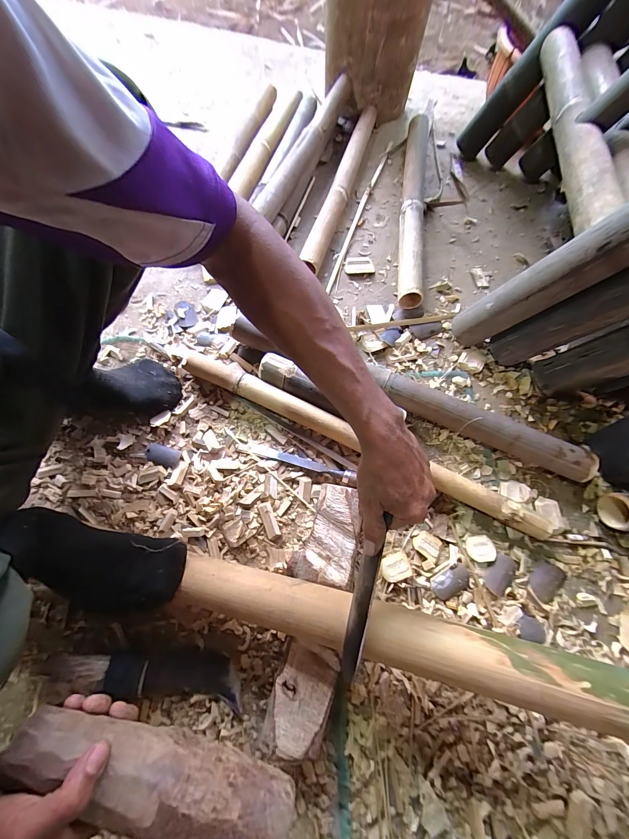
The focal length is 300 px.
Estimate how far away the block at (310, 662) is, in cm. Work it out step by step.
Edge pixels: (334, 485), (289, 763)
Actual span: about 39.6 cm
Span in the image = sqrt((334 - 289)^2 + (763 - 485)^2) = 282 px
Depth = focal length * actual span / span in the image = 300 * 39.6 / 282 = 42.1 cm
